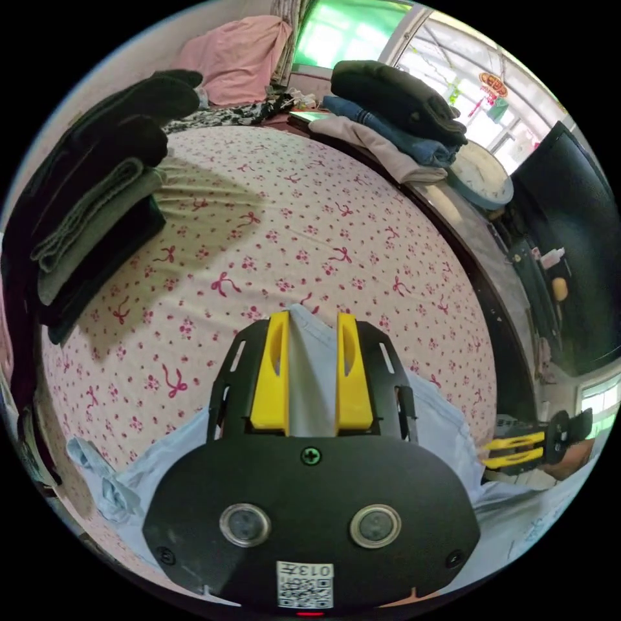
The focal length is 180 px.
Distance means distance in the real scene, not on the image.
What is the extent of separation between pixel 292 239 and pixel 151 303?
0.627 feet

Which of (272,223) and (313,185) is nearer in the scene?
(272,223)

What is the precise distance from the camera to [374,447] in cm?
4.7

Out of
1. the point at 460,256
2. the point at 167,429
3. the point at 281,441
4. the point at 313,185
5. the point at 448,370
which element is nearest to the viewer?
the point at 281,441

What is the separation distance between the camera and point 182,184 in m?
0.216

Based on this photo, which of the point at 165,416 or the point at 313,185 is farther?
the point at 313,185

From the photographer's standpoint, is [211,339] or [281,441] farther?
[211,339]

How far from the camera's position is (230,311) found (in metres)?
0.180

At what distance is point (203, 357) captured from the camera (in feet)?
0.526

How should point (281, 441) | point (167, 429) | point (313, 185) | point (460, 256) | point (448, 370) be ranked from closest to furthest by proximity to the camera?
point (281, 441), point (167, 429), point (448, 370), point (313, 185), point (460, 256)

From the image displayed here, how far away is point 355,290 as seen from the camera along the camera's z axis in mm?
221

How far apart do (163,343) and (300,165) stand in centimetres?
37.3

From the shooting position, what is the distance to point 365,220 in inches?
10.55

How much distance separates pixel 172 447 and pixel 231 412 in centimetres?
15.8

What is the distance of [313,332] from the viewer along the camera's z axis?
0.191 m

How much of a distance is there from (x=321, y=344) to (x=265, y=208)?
0.204 metres

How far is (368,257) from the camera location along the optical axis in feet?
0.799

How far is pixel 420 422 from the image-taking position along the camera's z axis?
0.610 feet

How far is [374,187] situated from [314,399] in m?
0.397

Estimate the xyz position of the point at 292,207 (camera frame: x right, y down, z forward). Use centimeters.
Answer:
(-3.0, -16.1, 24.3)

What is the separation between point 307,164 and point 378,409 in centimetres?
40.8

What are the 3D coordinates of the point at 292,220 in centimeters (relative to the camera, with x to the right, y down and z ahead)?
(-2.9, -13.2, 23.4)

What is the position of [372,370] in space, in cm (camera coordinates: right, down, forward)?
(2.8, 2.6, 8.1)
